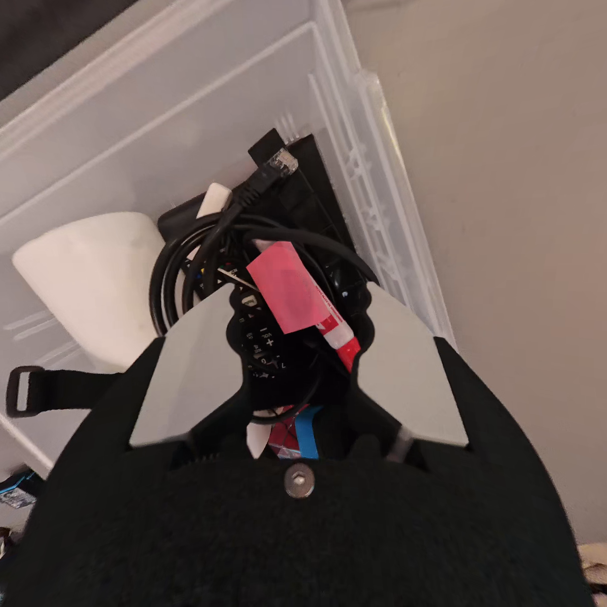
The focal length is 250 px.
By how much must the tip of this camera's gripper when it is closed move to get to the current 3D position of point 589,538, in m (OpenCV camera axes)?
(0.310, 0.263, 0.132)

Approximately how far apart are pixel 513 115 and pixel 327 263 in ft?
0.455

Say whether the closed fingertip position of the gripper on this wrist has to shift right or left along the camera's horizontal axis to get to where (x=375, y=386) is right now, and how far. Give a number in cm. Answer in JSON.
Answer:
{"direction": "right", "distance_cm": 2.2}

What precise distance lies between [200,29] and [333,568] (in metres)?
0.124

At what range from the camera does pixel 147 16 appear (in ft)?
0.484

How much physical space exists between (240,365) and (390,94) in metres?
0.176

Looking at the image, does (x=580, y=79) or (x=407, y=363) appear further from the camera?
(x=580, y=79)

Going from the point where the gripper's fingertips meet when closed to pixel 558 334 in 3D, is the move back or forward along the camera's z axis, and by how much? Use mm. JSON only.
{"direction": "forward", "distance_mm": 52}

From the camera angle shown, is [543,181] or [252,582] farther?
[543,181]

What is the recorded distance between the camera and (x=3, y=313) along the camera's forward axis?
13.8cm

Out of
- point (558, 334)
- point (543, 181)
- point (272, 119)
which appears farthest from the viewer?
point (558, 334)

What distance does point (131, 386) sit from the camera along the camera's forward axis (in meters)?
0.072

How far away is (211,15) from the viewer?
67mm

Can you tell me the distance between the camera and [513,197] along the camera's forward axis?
0.543 ft

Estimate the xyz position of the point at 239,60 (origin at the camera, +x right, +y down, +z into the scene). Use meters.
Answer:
(-0.022, -0.082, 0.086)

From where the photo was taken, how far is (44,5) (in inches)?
5.85

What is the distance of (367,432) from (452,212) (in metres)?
0.162

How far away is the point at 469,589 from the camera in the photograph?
37mm

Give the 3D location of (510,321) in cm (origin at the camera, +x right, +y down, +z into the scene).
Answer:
(15.8, 1.4, 19.5)

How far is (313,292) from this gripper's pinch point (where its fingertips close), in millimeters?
8

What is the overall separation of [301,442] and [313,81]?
0.643 ft

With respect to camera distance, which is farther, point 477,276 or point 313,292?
point 477,276

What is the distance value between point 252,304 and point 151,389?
0.354 ft

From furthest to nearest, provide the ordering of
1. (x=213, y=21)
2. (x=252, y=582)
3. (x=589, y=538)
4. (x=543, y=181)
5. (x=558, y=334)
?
1. (x=589, y=538)
2. (x=558, y=334)
3. (x=543, y=181)
4. (x=213, y=21)
5. (x=252, y=582)

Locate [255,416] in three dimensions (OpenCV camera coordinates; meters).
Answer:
(-0.028, 0.067, 0.150)

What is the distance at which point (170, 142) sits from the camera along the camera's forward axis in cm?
11.3

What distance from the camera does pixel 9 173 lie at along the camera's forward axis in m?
0.089
